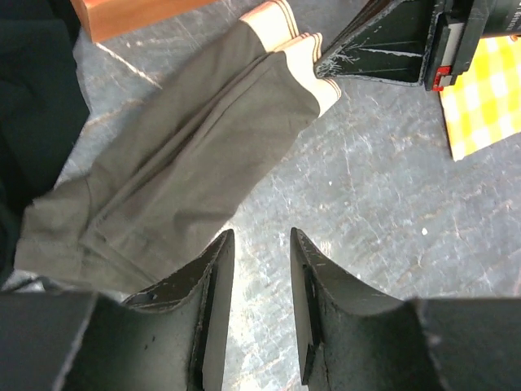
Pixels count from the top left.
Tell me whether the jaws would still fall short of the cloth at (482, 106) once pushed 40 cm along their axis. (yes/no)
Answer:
No.
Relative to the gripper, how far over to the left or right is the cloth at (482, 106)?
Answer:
Estimate: 25.2 cm to the right.
